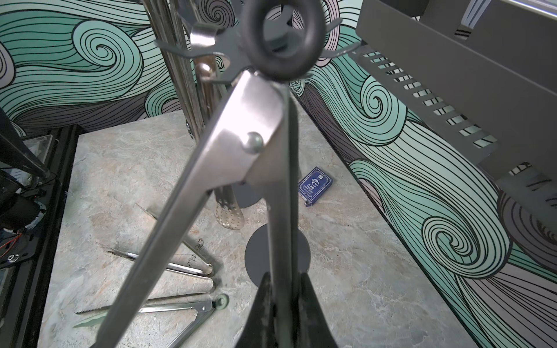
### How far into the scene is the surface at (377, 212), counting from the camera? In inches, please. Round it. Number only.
20

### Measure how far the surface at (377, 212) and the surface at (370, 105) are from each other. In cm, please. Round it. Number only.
25

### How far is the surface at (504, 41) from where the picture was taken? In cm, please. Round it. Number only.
20

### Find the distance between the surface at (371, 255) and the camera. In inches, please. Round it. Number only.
18

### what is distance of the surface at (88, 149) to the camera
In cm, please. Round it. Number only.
59

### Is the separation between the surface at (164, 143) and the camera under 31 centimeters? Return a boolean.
False

